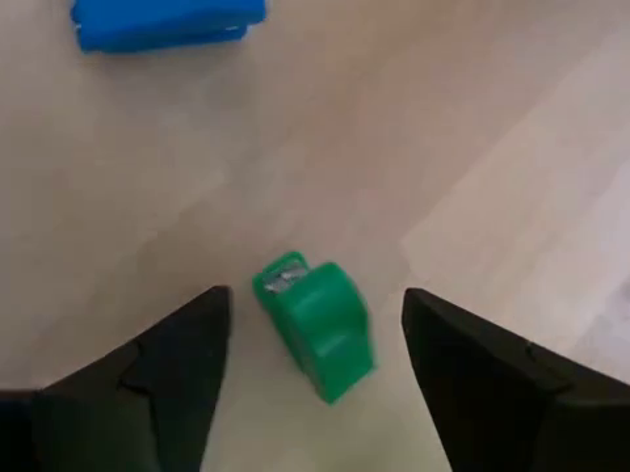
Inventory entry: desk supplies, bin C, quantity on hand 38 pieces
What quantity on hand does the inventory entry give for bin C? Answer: The entry gives a quantity on hand of 38 pieces.
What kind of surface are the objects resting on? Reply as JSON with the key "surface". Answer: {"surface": "light brown, wood-like surface"}
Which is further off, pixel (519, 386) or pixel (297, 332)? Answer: Pixel (297, 332).
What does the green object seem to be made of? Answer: It seems to be made mostly of plastic.
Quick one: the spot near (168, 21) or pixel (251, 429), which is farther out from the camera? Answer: Pixel (251, 429).
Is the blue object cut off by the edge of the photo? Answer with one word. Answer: Yes
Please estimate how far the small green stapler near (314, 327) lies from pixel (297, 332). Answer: Approximately 5mm.
